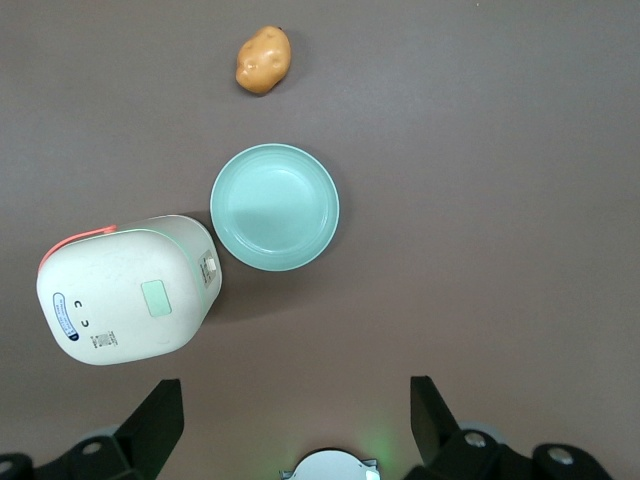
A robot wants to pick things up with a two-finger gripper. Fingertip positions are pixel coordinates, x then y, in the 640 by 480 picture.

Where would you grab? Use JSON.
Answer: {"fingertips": [[244, 38], [284, 86]]}

